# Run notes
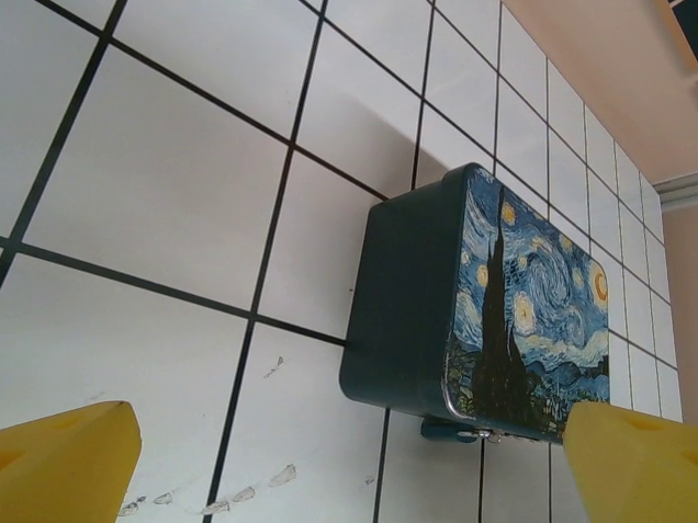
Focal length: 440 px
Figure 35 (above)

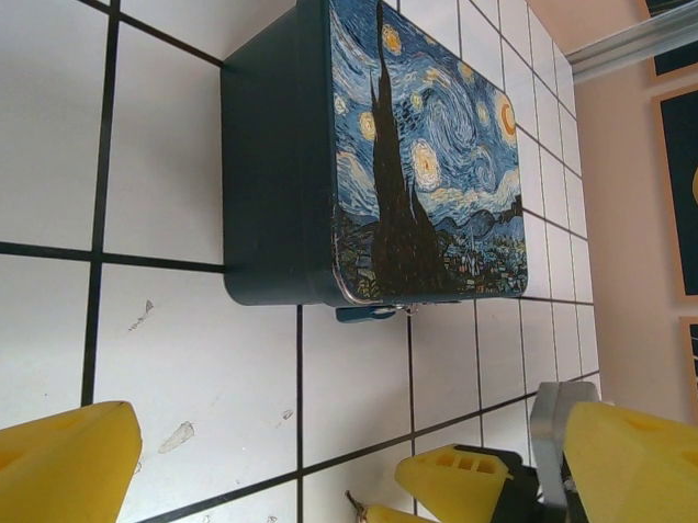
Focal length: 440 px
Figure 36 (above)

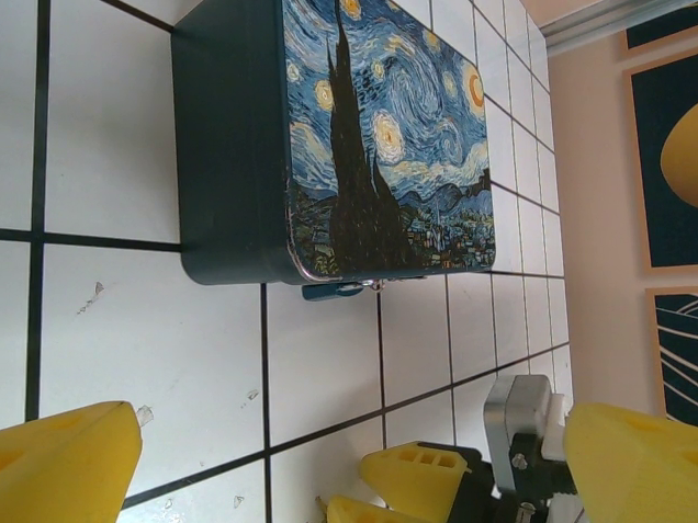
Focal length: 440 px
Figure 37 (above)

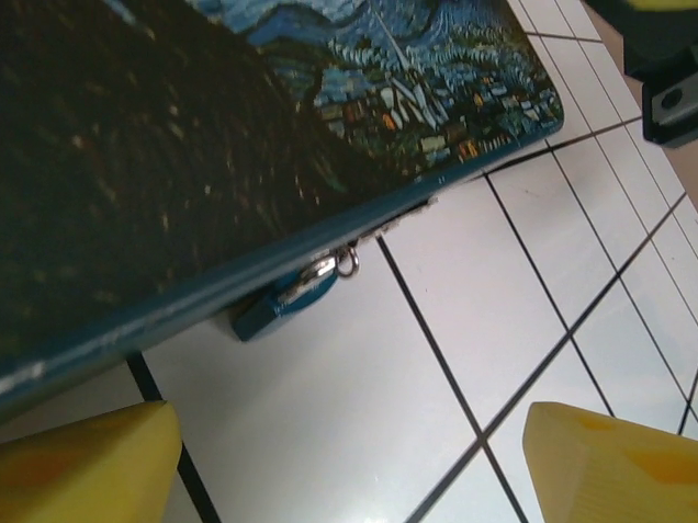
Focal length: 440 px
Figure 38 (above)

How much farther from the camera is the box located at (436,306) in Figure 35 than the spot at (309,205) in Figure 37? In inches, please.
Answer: 1.9
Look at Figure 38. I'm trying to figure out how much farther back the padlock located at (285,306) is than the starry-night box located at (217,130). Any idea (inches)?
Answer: 2.1
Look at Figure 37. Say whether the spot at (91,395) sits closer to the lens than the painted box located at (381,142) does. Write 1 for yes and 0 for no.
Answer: 1
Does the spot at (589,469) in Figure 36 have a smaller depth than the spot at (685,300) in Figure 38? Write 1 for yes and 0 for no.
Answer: 1
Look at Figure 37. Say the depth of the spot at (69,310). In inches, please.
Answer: 6.1
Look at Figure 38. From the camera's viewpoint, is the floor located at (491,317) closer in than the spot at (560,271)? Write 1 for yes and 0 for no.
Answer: 1
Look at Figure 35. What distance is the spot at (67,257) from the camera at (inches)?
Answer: 6.5
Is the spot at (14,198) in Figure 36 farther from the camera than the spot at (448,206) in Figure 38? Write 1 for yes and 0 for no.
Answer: 0
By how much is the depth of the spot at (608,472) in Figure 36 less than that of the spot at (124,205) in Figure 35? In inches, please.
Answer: 4.0
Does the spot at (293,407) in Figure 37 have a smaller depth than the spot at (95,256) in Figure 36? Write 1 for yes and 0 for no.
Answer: 0
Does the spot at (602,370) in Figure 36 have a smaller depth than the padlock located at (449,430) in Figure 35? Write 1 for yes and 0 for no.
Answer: 0
